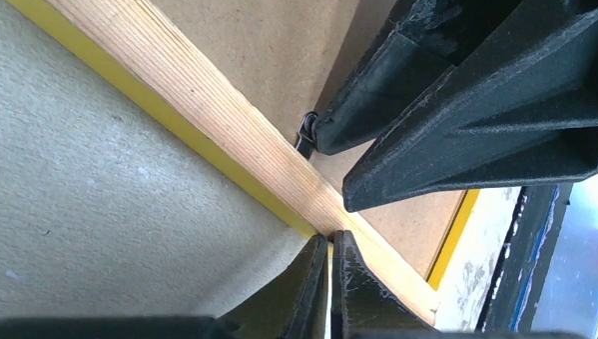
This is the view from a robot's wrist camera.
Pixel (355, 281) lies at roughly 96 mm from the camera.
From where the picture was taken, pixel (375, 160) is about 114 mm away.
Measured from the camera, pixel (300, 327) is 71 mm away.
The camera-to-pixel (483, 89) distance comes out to 97 mm.
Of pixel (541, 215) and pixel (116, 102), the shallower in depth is pixel (116, 102).
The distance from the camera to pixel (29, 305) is 107 mm.
